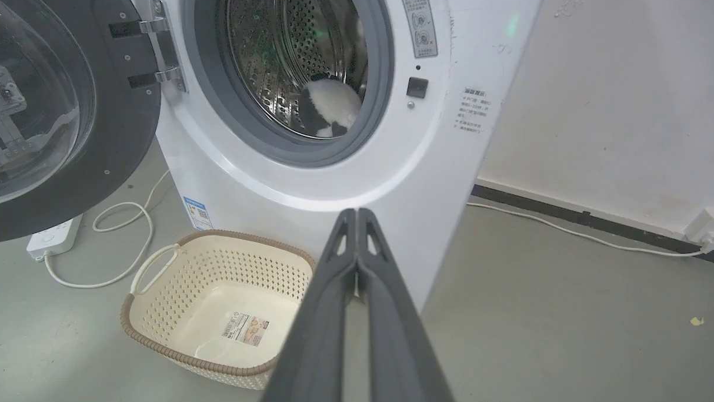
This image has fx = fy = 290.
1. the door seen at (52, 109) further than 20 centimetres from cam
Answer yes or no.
Yes
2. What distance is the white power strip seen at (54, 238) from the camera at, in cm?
69.3 centimetres
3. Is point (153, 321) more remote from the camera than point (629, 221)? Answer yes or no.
No
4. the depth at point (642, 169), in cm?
73.6 centimetres
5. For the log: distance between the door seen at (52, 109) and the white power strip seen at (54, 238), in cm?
58.2 centimetres
